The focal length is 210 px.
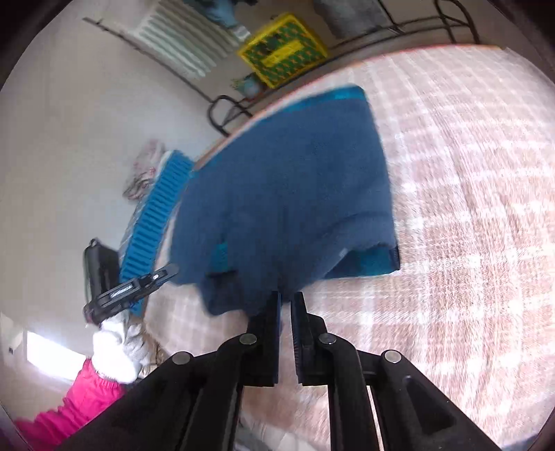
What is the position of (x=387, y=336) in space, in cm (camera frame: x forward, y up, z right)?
(15.0, -8.2, 9.2)

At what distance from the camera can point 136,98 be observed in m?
1.281

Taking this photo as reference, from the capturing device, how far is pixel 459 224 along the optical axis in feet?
0.455

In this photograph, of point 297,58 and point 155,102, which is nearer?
point 297,58

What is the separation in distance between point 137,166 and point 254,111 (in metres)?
1.282

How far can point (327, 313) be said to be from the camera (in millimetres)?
193

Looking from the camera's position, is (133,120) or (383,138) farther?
(133,120)

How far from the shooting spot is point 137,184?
5.979 ft

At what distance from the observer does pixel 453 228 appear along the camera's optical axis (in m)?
0.142

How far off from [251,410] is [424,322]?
0.190 m

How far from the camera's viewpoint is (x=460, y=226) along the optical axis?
0.451 feet

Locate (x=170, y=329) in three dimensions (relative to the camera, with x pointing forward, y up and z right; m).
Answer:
(0.394, -0.197, -0.238)

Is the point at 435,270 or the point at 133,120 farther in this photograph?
the point at 133,120

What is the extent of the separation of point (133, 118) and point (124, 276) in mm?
1531

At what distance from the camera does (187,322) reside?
35.3 centimetres

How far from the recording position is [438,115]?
18.6 centimetres

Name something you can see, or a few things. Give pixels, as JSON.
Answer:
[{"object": "pink sleeve", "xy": [80, 392]}]

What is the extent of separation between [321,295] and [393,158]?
0.582 ft
